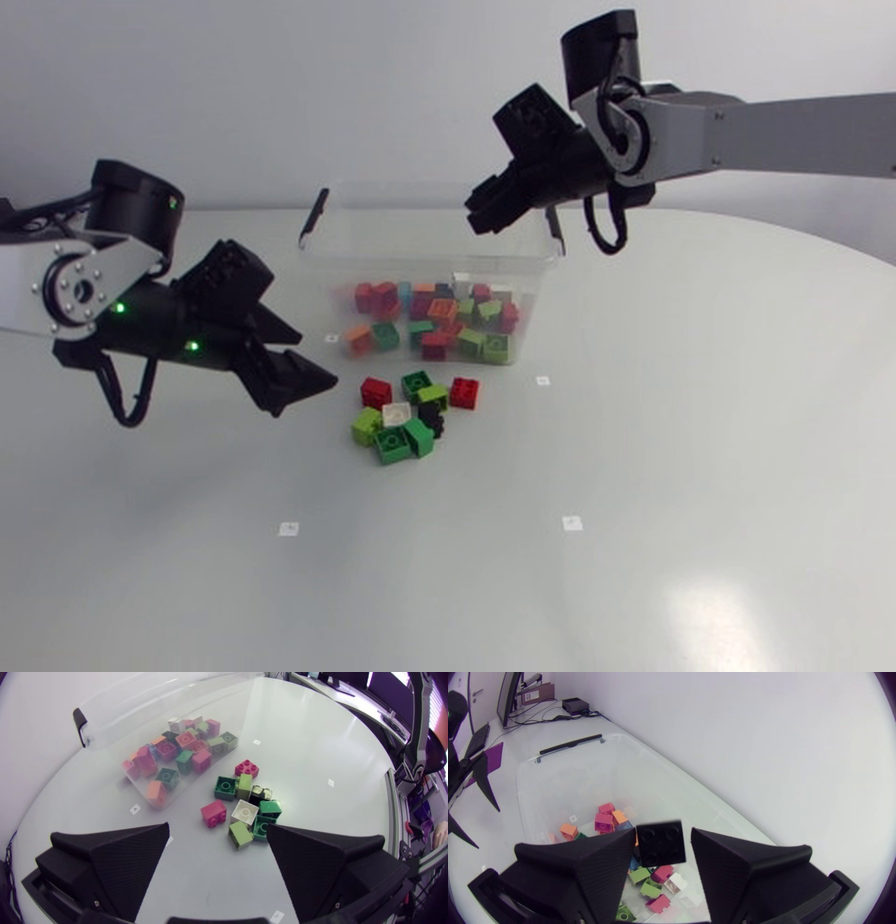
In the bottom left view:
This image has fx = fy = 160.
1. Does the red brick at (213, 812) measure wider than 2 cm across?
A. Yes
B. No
A
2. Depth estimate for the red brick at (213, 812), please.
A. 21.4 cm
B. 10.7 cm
A
